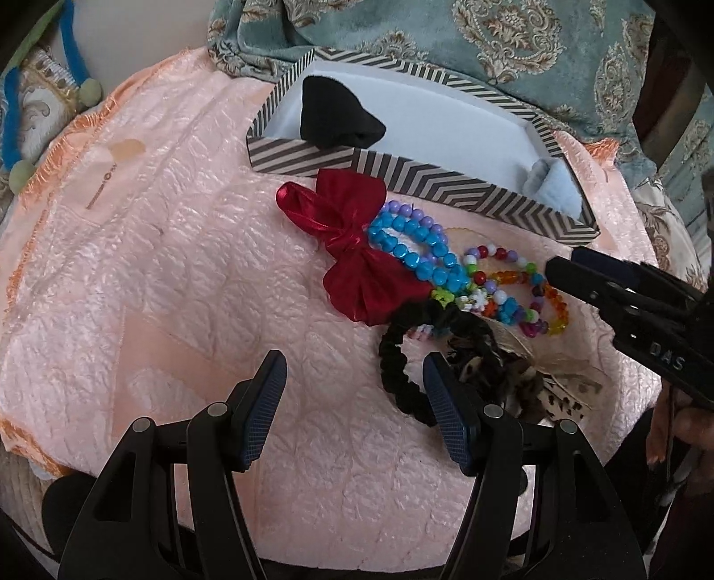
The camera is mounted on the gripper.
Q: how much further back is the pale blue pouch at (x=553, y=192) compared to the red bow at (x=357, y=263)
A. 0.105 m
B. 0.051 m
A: B.
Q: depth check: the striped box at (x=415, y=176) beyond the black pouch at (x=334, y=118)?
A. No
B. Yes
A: B.
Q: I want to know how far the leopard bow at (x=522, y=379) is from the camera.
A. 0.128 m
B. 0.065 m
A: A.
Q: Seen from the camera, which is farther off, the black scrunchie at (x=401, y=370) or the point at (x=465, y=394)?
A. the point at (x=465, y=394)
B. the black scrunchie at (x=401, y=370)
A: B.
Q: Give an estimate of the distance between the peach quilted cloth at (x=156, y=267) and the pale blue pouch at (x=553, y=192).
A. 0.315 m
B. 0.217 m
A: A.
